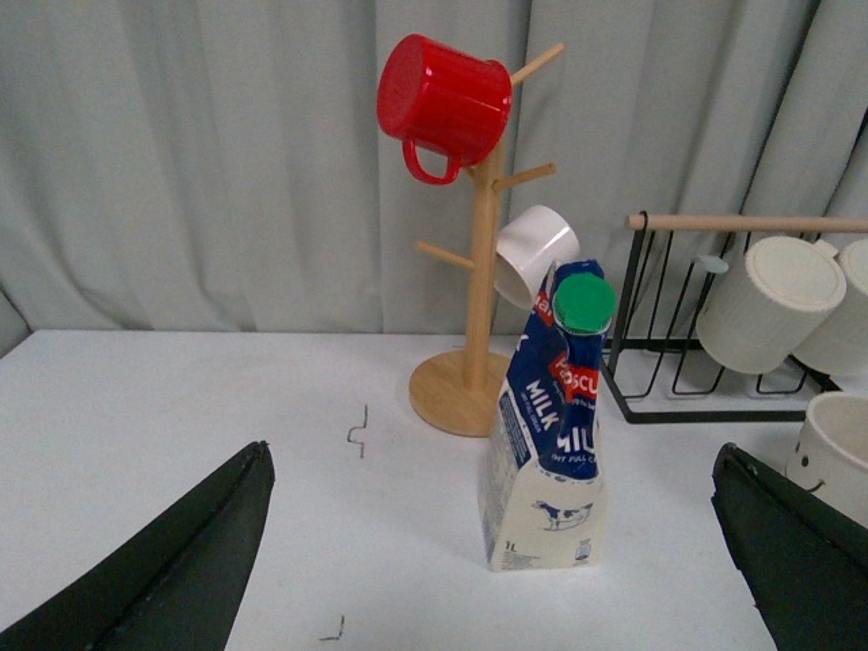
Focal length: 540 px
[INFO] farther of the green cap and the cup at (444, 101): The cup.
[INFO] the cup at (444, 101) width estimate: 3.6 inches.
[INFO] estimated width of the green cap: 1.2 inches.
